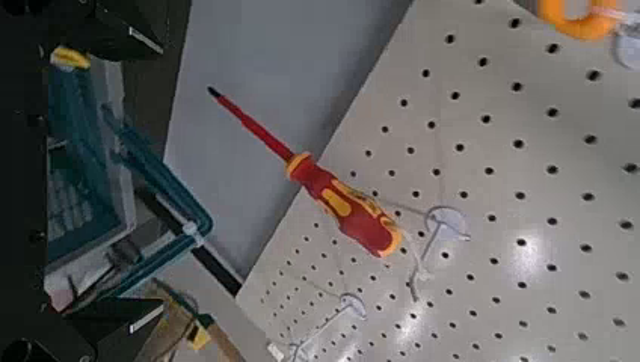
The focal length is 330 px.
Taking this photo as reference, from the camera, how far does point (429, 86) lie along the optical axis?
0.837 ft

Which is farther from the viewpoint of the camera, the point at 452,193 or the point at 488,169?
the point at 452,193

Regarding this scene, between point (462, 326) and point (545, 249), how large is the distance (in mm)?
119

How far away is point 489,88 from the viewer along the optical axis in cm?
23.3

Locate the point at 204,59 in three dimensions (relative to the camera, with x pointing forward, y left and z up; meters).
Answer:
(0.424, 0.153, 0.164)

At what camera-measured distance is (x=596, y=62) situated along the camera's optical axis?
197 mm

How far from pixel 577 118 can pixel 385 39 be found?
0.160 m

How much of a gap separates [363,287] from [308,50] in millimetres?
266

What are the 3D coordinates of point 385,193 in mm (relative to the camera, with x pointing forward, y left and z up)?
(312, -61, -9)

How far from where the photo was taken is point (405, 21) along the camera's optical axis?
247 mm

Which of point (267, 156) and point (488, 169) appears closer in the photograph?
point (488, 169)

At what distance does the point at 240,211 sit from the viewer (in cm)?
50.2

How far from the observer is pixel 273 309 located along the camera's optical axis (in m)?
0.496

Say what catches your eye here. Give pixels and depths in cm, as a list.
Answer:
- handle (171, 189): 23.9 cm
- crate (76, 166): 35.7 cm

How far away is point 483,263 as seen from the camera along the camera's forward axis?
0.284 meters

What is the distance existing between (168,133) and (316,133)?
0.977 ft

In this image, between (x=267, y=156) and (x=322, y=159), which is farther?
(x=267, y=156)

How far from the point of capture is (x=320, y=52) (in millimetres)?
329
